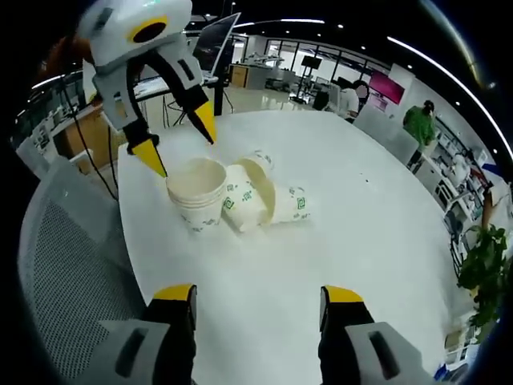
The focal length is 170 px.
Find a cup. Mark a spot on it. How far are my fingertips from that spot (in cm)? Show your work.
Where the fingertips would meet: at (271, 273), depth ~ 12.8 cm
Cup: at (289, 204), depth ~ 23.7 cm
Ahead = object depth - fingertip depth = 23.7 - 12.8 = 10.9 cm
Right of the fingertips ~ 3.5 cm
Down from the fingertips ~ -5.5 cm
Straight-line distance = sqrt(ahead**2 + right**2 + down**2) = sqrt(10.9**2 + 3.5**2 + (-5.5)**2) = 12.7 cm
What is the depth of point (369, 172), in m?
0.491
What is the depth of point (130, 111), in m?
0.103
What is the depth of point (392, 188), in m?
0.466
